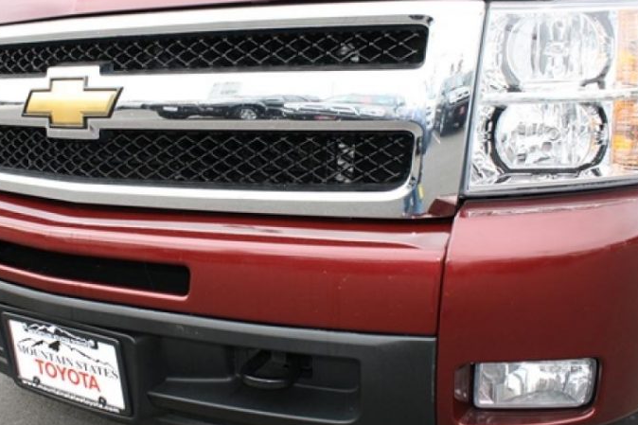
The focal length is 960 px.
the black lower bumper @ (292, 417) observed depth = 182.4 centimetres
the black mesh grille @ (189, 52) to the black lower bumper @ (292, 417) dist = 74.5 centimetres
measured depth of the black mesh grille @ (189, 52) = 193.5 centimetres
